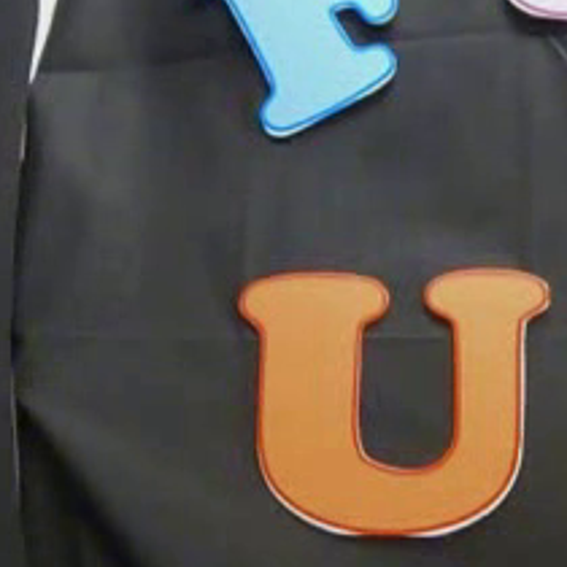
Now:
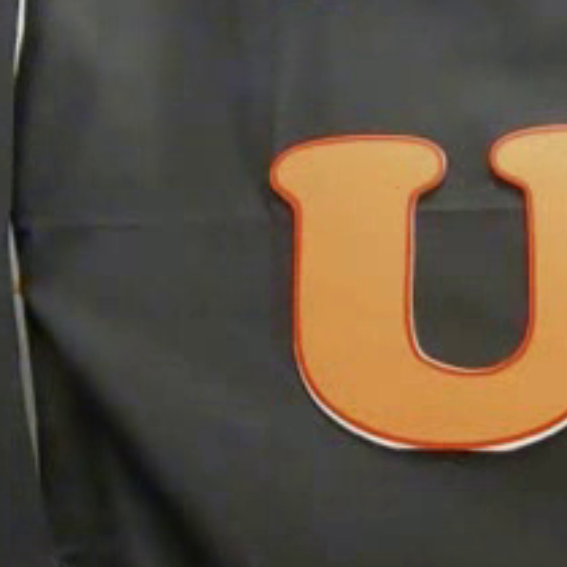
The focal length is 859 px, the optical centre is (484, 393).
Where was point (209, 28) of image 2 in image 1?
[188, 166]
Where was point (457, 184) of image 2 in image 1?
[397, 317]
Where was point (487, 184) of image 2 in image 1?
[421, 317]
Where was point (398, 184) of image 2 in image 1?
[348, 315]
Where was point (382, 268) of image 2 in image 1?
[333, 385]
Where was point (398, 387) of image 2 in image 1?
[344, 484]
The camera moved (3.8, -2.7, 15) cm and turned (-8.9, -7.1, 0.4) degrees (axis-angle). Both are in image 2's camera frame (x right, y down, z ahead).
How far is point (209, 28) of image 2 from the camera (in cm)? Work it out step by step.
In image 1: (188, 166)
Lens distortion: too large to triangulate
Depth: about 71.7 cm
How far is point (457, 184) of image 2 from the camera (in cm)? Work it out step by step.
In image 1: (397, 317)
Lens distortion: too large to triangulate
Depth: about 68.8 cm
